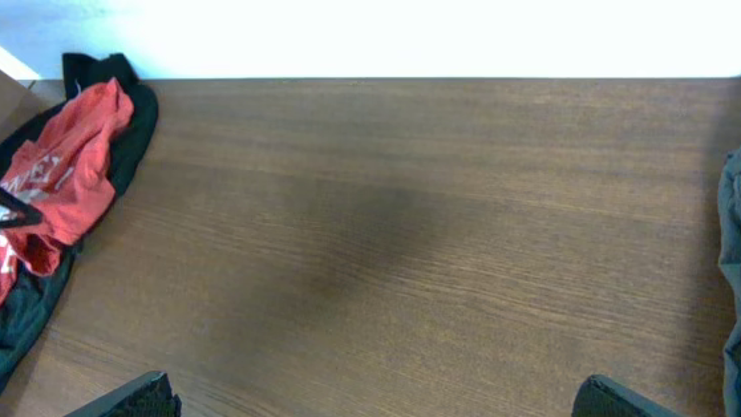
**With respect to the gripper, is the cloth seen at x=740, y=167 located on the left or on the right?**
From what I can see, right.

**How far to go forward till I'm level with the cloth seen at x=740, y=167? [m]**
About 0.228m along the axis.

